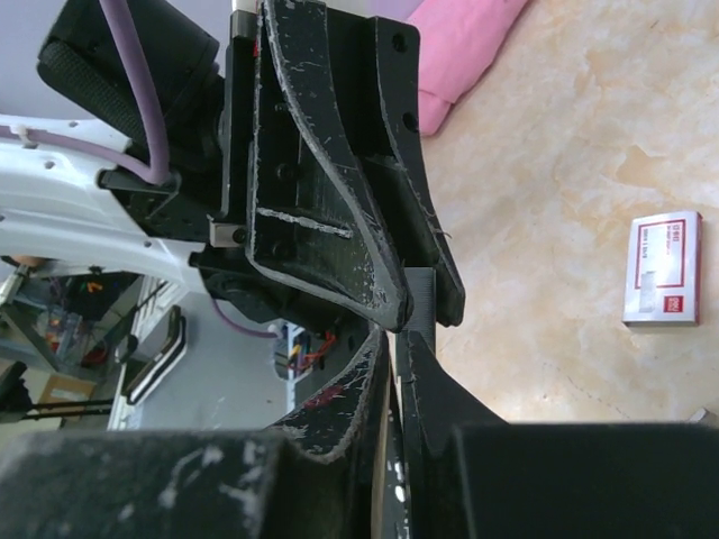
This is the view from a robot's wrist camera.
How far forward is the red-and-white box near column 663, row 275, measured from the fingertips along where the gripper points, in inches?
~4 inches
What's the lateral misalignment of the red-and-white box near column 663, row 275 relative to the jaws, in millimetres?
Right: 151 millimetres
